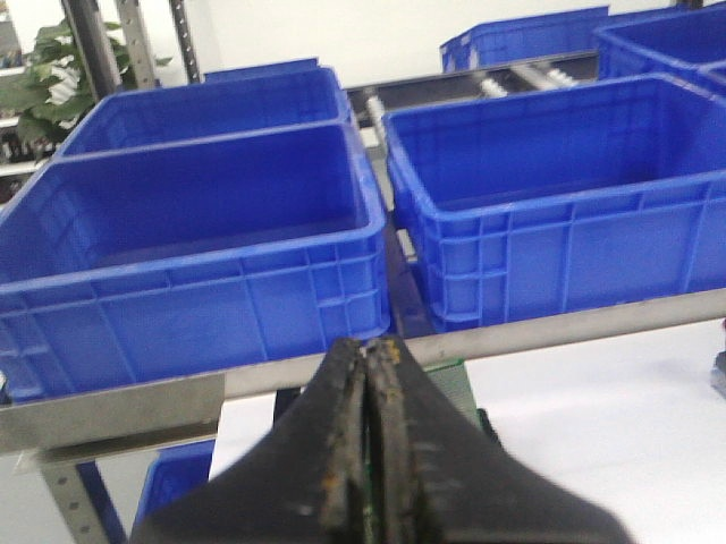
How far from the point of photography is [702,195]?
1.821 ft

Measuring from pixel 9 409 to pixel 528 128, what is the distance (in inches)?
29.10

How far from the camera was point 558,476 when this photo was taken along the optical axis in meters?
0.461

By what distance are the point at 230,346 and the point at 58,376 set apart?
0.584 ft

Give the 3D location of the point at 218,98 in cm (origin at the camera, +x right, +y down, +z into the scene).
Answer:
(-27.4, -28.0, 105.0)

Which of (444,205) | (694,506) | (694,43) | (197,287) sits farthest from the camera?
(694,43)

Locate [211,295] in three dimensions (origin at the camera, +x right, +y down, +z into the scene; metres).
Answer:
(-0.149, 0.047, 0.545)

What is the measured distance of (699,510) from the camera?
0.414 m

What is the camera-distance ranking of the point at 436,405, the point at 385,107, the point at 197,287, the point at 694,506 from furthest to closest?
the point at 385,107, the point at 197,287, the point at 694,506, the point at 436,405

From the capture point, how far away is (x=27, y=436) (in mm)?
601

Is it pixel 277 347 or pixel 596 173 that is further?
pixel 596 173

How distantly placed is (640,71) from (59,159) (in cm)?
92.4

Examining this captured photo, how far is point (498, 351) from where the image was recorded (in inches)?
24.41

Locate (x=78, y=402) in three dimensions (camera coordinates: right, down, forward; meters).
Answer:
(-0.298, 0.163, 0.586)

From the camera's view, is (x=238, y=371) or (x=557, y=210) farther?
(x=238, y=371)

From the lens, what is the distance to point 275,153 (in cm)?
79.5

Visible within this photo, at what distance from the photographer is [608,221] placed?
0.559m

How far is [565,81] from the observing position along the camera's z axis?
127.4 centimetres

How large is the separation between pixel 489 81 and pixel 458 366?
113.9cm

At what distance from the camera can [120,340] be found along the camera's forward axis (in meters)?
0.562

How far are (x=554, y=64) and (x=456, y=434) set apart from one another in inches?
60.61

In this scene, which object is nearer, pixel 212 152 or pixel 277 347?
pixel 277 347

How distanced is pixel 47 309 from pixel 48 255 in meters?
0.214
